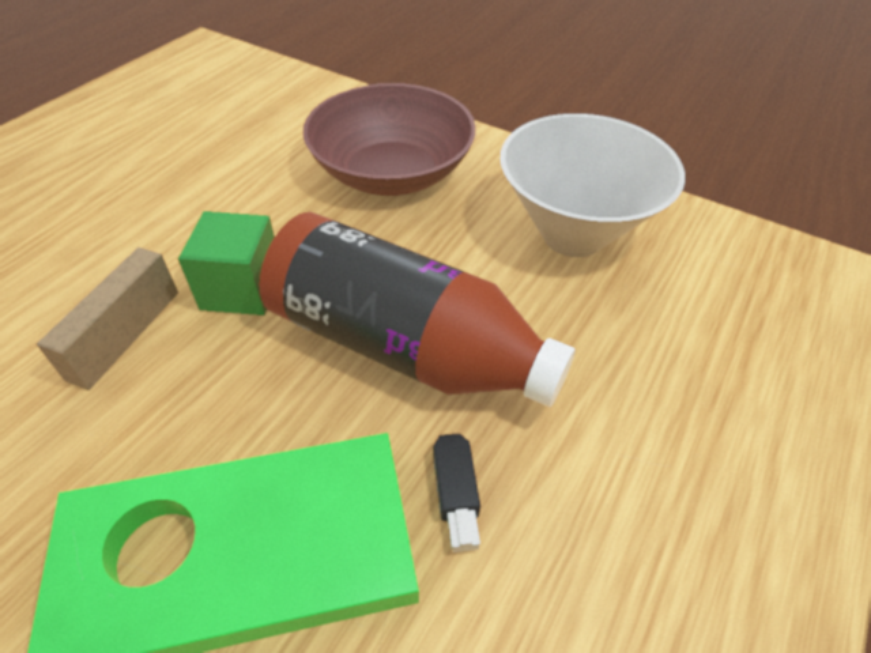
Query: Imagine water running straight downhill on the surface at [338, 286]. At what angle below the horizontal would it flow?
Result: approx. 41 deg
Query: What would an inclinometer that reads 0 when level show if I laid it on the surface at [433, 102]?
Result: approx. 66 deg
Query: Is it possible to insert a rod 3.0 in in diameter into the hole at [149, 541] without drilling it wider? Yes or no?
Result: no
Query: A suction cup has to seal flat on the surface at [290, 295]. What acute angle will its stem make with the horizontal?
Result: approx. 20 deg
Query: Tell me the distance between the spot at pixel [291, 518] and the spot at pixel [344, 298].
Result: approx. 4.0 in
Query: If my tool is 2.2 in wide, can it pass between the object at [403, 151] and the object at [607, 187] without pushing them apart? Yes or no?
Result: no
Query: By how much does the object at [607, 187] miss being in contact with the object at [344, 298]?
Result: approx. 2.2 in
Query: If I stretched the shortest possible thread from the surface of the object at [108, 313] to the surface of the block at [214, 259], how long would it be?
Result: approx. 0.7 in
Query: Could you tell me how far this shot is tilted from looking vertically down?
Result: approx. 40 deg
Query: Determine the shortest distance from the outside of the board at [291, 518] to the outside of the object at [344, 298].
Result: approx. 1.2 in
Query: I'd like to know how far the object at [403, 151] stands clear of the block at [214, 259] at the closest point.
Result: approx. 2.4 in
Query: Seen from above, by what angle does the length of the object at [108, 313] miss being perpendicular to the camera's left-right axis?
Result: approx. 20 deg
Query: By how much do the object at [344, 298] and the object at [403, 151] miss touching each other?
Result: approx. 1.9 in
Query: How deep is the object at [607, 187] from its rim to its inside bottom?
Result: approx. 2.1 in
